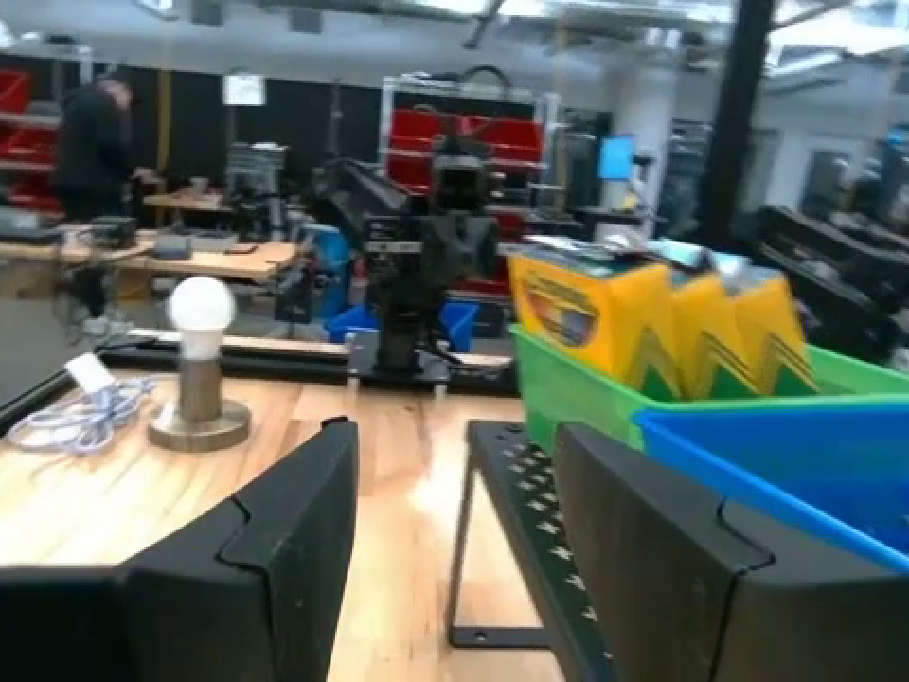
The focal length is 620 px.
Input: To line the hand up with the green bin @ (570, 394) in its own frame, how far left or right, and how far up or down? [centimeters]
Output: Right: 6.0 centimeters, then down: 5.3 centimeters.
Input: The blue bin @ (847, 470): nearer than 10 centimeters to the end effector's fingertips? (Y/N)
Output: N.
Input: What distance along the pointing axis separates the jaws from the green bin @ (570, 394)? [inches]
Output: 5.6 inches.
